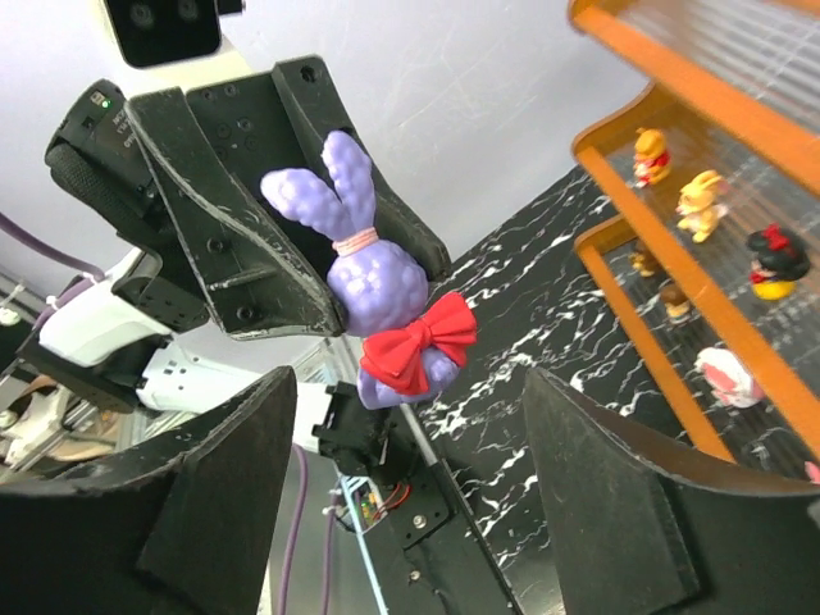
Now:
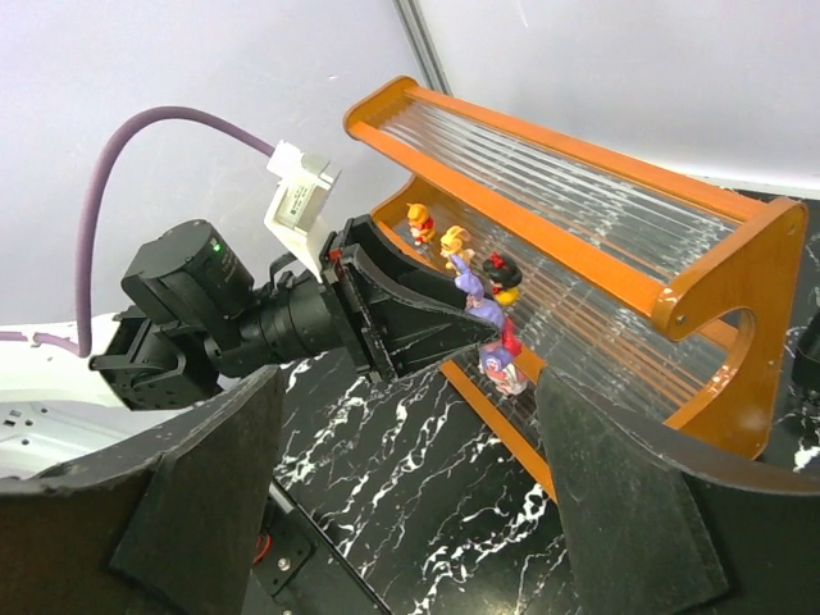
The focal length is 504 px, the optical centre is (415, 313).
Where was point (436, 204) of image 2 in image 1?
[673, 127]
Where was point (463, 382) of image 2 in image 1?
[663, 369]
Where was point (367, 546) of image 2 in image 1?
[510, 533]
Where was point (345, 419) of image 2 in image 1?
[507, 377]
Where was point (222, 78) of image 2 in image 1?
out of view
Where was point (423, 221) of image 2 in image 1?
[656, 155]
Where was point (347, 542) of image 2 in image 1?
[489, 520]
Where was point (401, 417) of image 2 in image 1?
[575, 392]
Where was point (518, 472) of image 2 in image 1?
hidden
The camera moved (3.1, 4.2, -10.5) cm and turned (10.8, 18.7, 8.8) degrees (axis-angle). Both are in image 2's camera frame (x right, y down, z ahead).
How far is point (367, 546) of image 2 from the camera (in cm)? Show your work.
Match in image 1: (510, 533)
Lens distortion: small
Without the rotation = (510, 533) rotated by (-10.8, -18.7, -8.8) degrees = (389, 646)
Parallax in y = 646 - 546 = 100 px
Pixels from centre = 646 - 313 = 333 px
Depth = (focal length × move down - pixels from centre × move ahead) / parallax = (504 × 4.2 - 333 × (-10.5)) / 100 = (2116.8 - (-3496.5)) / 100 = 5613.3 / 100 = 56.1 cm
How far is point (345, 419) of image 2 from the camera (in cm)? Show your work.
Match in image 1: (507, 377)
Lens distortion: small
Without the rotation = (507, 377) rotated by (-10.8, -18.7, -8.8) degrees = (358, 474)
Parallax in y = 474 - 419 = 55 px
Pixels from centre = 474 - 313 = 161 px
Depth = (focal length × move down - pixels from centre × move ahead) / parallax = (504 × 4.2 - 161 × (-10.5)) / 55 = (2116.8 - (-1690.5)) / 55 = 3807.3 / 55 = 69.2 cm
